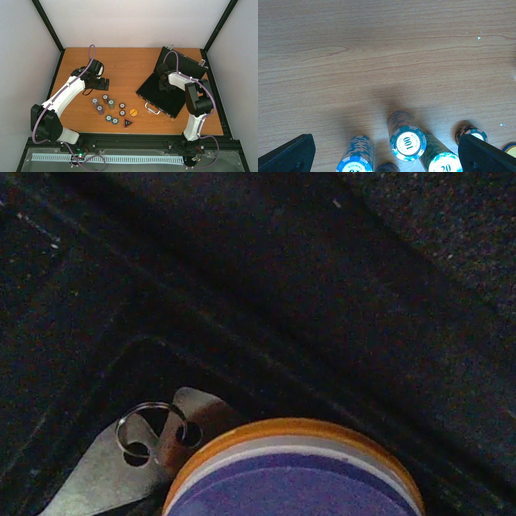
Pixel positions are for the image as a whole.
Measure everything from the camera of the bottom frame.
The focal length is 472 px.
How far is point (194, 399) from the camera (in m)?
0.097
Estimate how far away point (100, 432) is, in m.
0.095
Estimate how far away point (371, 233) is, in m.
0.087
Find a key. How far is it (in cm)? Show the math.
Location: (106, 480)
Endpoints: (94, 441), (143, 498)
Size in pixels = sqrt((143 - 94)**2 + (498 - 441)**2) = 75 px
Real size ~ 1.6 cm
Distance = focal length * real size / size in pixels = 472 * 1.6 / 75 = 10.1 cm
